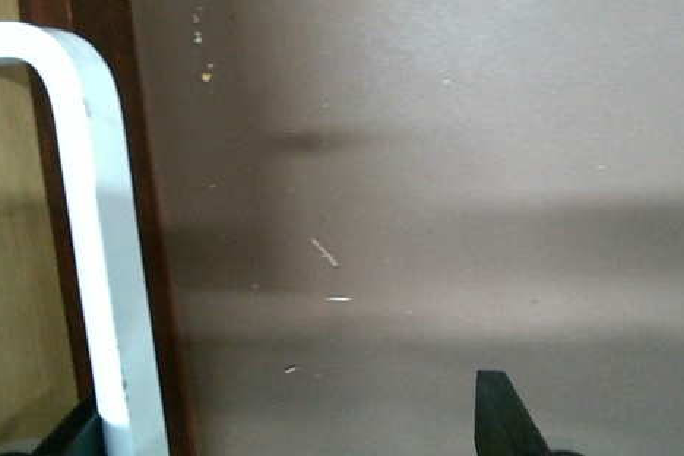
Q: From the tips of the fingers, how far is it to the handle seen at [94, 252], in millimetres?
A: 76mm
